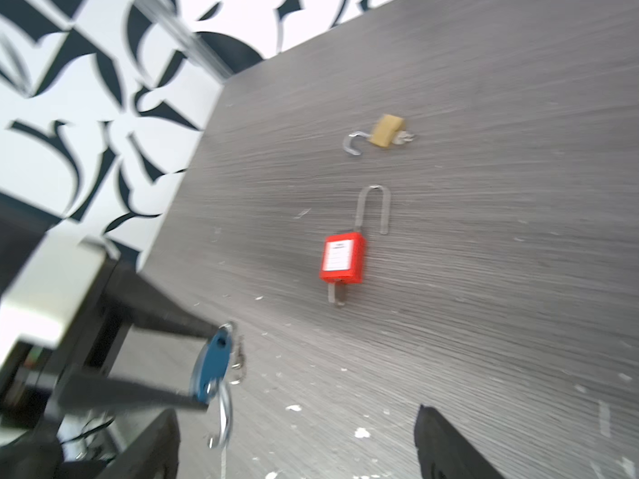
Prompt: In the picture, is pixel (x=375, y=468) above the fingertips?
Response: no

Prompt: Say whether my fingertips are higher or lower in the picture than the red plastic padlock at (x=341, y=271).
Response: lower

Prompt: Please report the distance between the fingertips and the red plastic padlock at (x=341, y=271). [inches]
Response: 8.3

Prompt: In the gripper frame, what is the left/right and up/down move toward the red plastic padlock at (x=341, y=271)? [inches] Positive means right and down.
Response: [1.7, 2.6]

